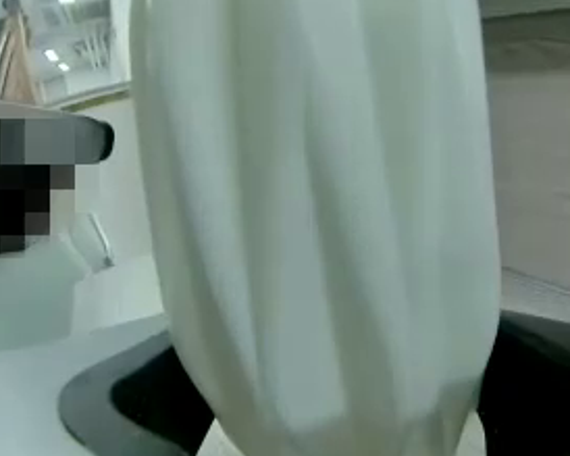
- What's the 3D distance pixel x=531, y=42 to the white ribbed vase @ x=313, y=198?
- 28.3 centimetres
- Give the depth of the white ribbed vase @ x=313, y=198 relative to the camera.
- 6.0 centimetres
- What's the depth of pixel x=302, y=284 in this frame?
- 6.6 centimetres
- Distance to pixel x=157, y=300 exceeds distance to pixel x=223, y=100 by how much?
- 38.3 centimetres
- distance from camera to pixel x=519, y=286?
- 29.6 centimetres
